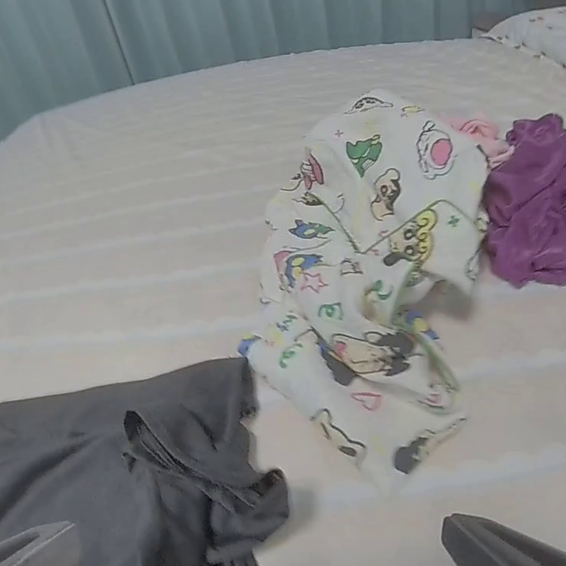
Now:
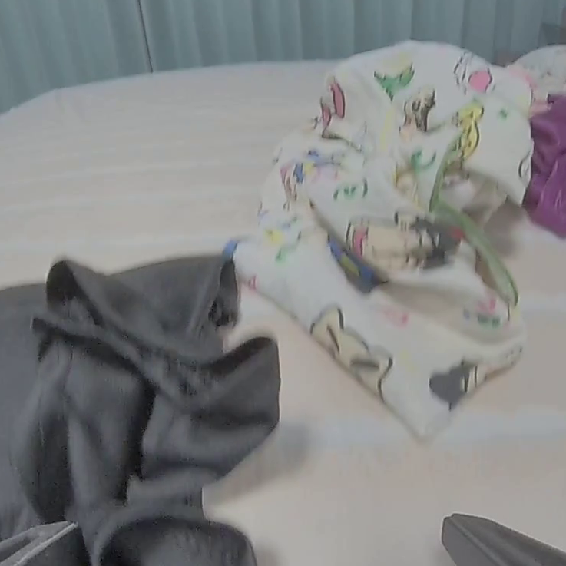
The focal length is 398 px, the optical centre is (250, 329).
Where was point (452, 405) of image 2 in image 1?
[408, 471]
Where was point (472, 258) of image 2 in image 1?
[426, 355]
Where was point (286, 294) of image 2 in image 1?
[290, 392]
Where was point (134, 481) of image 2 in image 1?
[210, 549]
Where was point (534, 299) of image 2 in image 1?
[481, 365]
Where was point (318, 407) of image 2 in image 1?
[319, 477]
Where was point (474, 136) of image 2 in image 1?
[429, 243]
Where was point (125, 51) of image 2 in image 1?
[102, 64]
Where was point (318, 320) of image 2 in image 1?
[314, 417]
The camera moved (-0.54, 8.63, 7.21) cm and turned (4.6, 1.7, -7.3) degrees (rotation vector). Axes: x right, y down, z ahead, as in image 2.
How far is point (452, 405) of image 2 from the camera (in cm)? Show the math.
In image 1: (408, 471)
Lens distortion: too large to triangulate
Depth ≈ 15.2 cm
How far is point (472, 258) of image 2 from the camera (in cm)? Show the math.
In image 1: (426, 355)
Lens distortion: too large to triangulate
Depth ≈ 17.7 cm
